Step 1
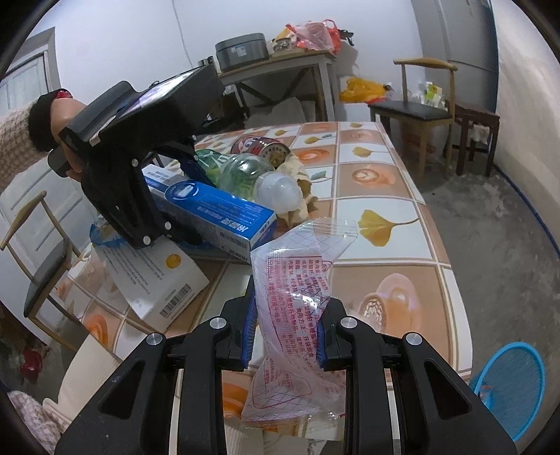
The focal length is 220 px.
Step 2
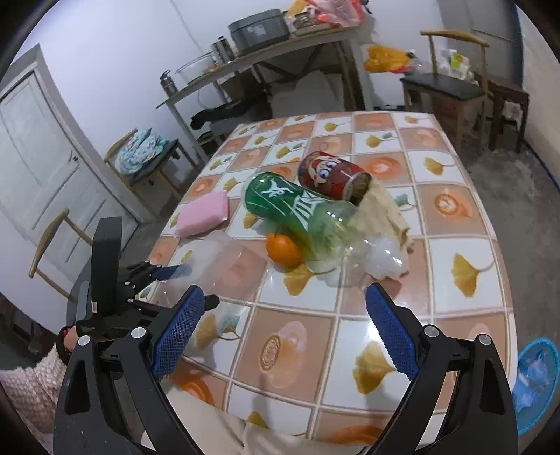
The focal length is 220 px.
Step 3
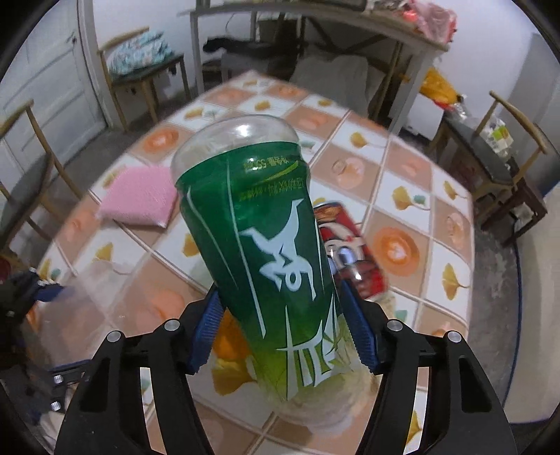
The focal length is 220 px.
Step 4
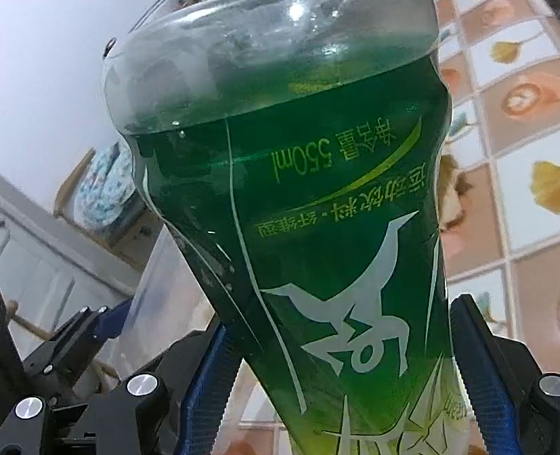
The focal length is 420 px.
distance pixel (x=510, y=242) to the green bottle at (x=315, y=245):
17.6 cm.
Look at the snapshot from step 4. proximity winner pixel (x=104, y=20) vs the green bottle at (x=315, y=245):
The green bottle at (x=315, y=245).
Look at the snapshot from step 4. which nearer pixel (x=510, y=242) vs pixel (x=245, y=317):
Pixel (x=245, y=317).
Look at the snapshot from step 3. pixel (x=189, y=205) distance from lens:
8.6 cm.
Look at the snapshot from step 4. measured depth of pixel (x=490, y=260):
20.8 cm.
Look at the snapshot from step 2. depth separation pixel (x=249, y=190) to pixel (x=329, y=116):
20.1 cm.
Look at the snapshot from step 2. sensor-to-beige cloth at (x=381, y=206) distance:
21.7 cm.
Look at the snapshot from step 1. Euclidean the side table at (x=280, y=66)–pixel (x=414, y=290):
97.2 cm.
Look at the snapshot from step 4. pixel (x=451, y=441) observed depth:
10.9 cm.
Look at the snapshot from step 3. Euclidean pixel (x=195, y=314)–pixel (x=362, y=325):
7.0 cm.
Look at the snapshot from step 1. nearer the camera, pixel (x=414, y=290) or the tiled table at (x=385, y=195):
Pixel (x=414, y=290).
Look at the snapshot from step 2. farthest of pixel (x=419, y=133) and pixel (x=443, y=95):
Pixel (x=443, y=95).
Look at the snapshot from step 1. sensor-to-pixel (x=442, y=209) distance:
78.2 cm.
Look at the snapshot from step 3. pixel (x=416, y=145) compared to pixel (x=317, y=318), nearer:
Pixel (x=317, y=318).
